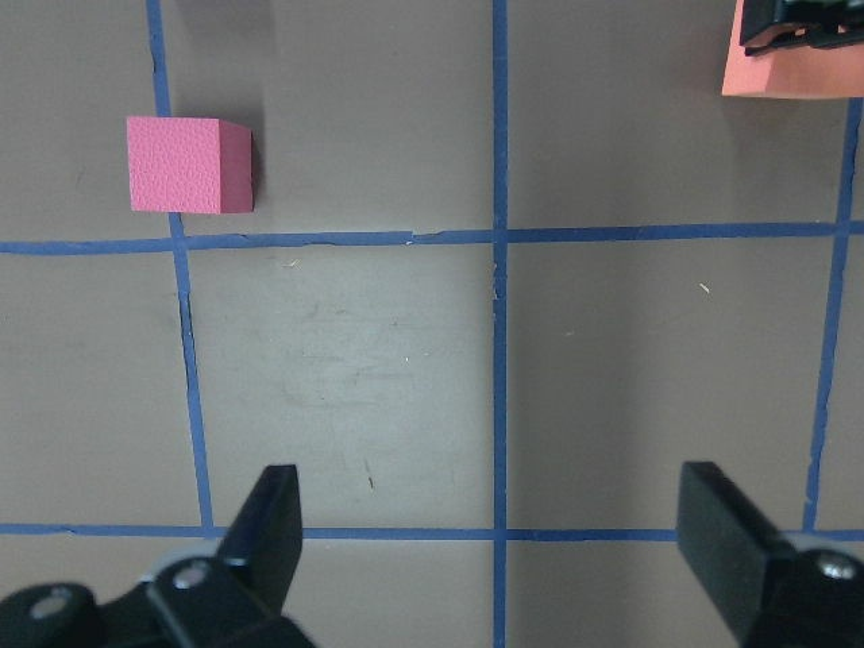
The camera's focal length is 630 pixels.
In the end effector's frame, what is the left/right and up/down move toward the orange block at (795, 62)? 18.8 centimeters to the right / 14.4 centimeters up
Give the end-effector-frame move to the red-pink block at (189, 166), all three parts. 17.9 centimeters to the left / 8.5 centimeters up / 26.1 centimeters forward
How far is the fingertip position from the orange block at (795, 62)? 34.0 centimeters
